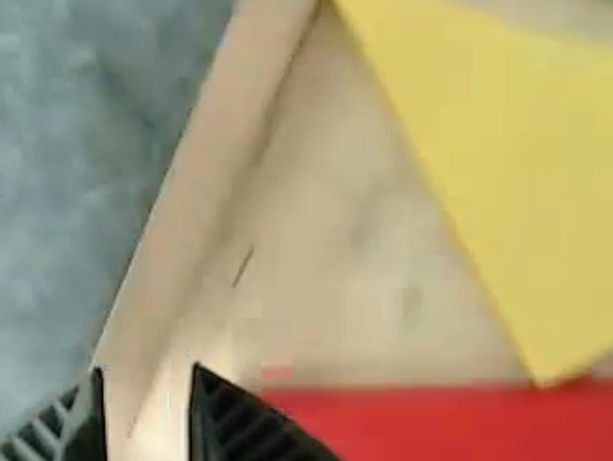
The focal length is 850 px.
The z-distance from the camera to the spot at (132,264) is 5 inches.
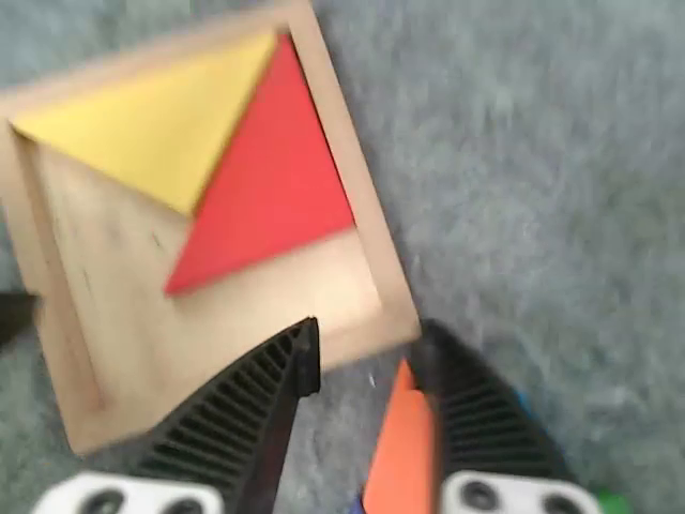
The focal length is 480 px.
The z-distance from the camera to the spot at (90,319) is 7 inches.
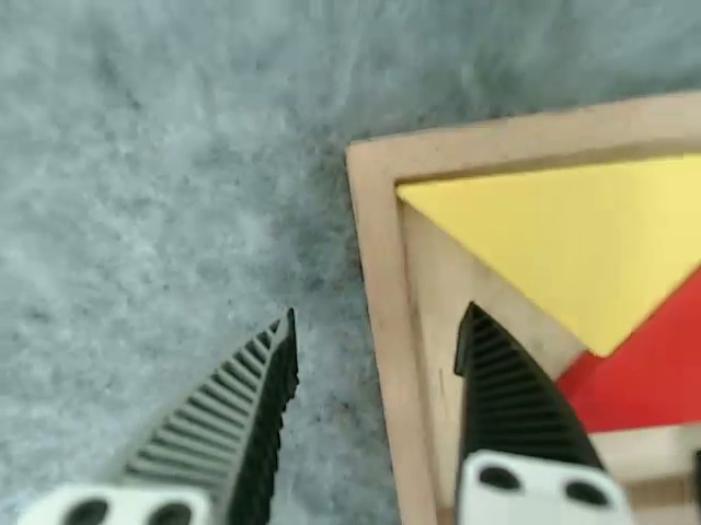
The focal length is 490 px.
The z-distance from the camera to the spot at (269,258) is 5 inches.
